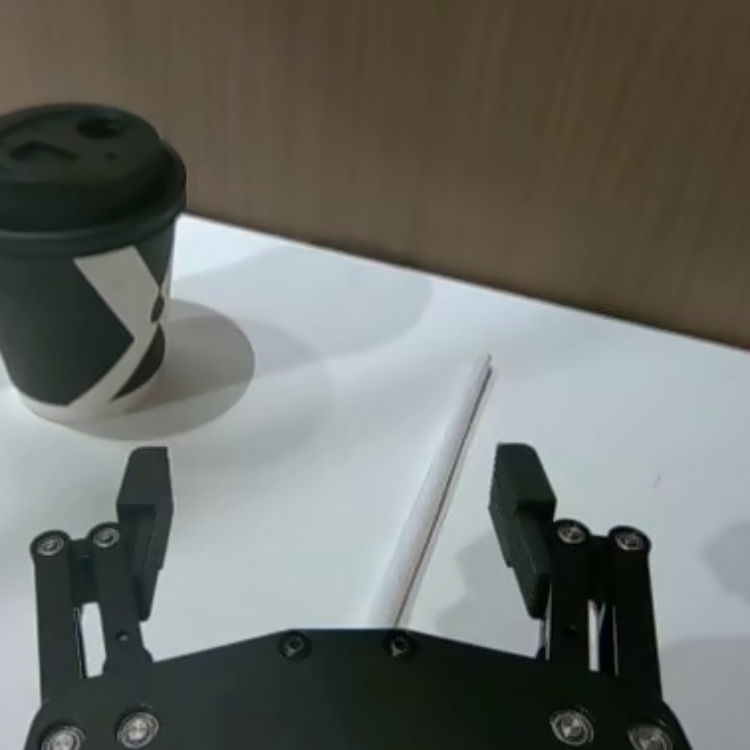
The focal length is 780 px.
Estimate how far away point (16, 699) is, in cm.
22.4
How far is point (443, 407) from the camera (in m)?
0.334
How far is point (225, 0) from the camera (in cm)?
38.2
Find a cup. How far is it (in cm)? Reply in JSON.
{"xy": [62, 199], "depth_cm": 25.4}
